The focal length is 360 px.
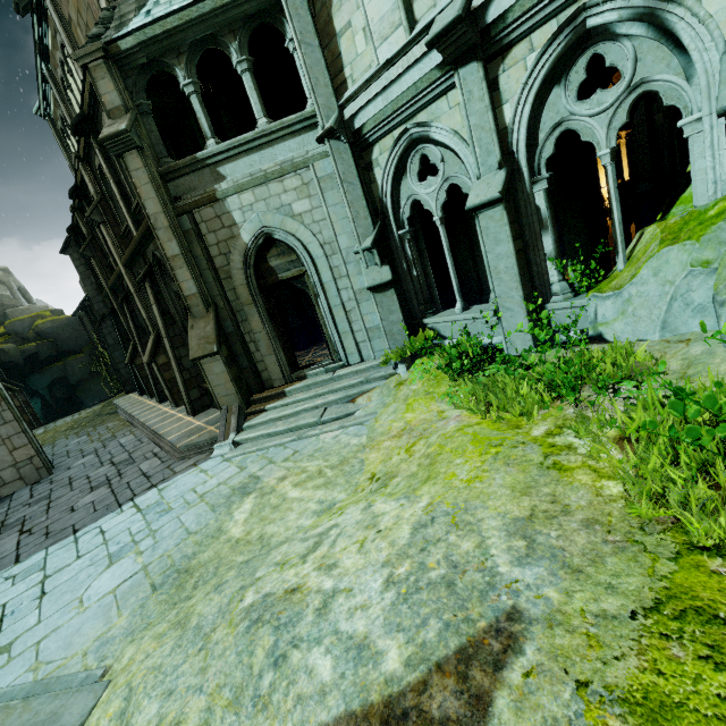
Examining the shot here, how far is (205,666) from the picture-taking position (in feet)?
9.72

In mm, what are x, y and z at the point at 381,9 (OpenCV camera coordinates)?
(332, -6263, 6434)

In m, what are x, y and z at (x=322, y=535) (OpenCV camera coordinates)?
(-0.48, 2.07, 4.35)

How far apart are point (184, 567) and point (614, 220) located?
27.3 ft

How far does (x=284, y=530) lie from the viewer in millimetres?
5180

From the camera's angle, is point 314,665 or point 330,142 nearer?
point 314,665

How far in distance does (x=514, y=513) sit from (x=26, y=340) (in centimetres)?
5141

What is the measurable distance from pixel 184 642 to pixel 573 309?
7217 millimetres

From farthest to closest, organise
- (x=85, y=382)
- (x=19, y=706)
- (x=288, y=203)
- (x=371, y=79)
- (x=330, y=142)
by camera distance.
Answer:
(x=85, y=382), (x=288, y=203), (x=330, y=142), (x=371, y=79), (x=19, y=706)

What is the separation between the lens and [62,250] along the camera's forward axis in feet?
64.3

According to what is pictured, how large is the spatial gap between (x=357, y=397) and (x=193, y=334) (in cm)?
451

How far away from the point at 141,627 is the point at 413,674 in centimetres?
383

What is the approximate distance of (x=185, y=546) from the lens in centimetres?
557

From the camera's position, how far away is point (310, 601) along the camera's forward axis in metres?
3.09

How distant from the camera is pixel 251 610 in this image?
10.8 feet

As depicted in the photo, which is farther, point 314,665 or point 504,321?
point 504,321

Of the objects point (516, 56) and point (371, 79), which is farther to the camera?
point (371, 79)

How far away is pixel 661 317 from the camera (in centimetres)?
500

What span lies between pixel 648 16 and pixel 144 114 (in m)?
9.94

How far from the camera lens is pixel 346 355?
981cm

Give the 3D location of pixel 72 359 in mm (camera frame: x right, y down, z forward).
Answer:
(-31261, -427, 39000)

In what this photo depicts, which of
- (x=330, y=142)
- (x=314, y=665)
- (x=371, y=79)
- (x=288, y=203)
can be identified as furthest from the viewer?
(x=288, y=203)

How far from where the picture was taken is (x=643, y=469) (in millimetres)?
2887
